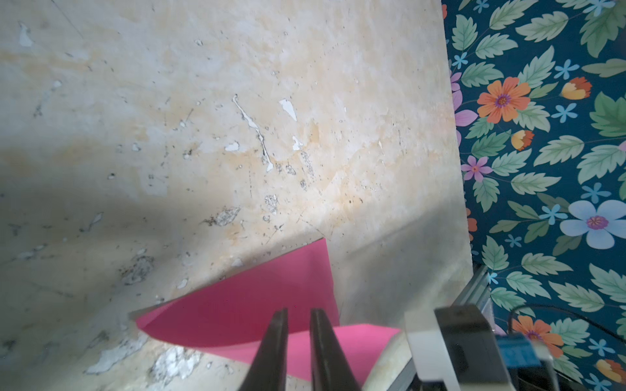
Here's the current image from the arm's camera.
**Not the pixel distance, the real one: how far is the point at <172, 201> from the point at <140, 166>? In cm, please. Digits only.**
2.4

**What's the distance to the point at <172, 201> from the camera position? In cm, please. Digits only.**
13.1

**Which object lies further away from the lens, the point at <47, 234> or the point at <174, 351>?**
point at <174, 351>

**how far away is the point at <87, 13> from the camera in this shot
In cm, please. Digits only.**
11.3

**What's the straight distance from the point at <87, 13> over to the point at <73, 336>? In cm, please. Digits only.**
15.1

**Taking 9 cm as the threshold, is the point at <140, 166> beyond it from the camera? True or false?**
true

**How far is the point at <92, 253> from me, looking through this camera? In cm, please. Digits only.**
10.8

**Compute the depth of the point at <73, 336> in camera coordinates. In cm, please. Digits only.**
10.2

